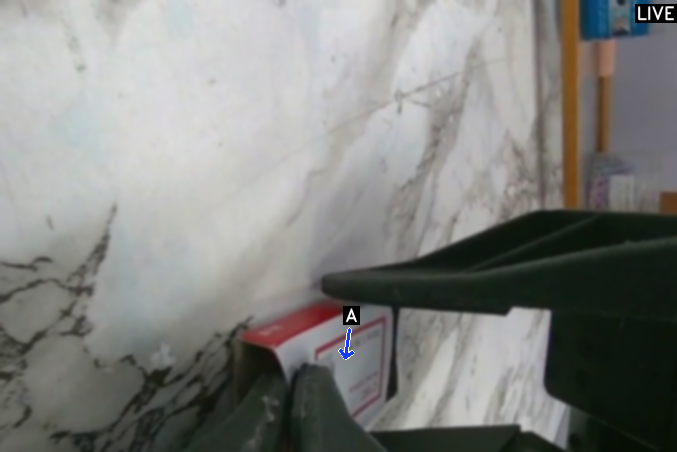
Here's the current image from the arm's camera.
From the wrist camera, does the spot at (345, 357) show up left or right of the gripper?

right

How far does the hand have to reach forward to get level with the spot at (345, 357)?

approximately 1.6cm

